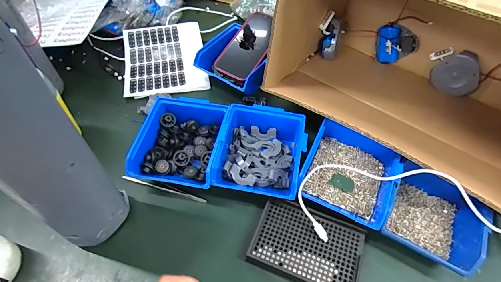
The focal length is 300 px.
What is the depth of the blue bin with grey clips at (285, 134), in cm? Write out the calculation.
Edges: (216, 141), (301, 157)
Real size: about 12.7 cm
Size in pixels = sqrt((301 - 216)^2 + (157 - 141)^2) = 86 px
Depth = focal length * real size / size in pixels = 300 * 12.7 / 86 = 44.3 cm
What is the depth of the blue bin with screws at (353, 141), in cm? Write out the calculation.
Edges: (306, 157), (392, 198)
Real size: about 13.5 cm
Size in pixels = sqrt((392 - 306)^2 + (198 - 157)^2) = 95 px
Depth = focal length * real size / size in pixels = 300 * 13.5 / 95 = 42.6 cm
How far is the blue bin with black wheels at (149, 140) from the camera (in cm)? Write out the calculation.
Edges: (186, 97), (166, 182)
Real size: about 13.2 cm
Size in pixels = sqrt((186 - 166)^2 + (182 - 97)^2) = 87 px
Depth = focal length * real size / size in pixels = 300 * 13.2 / 87 = 45.5 cm
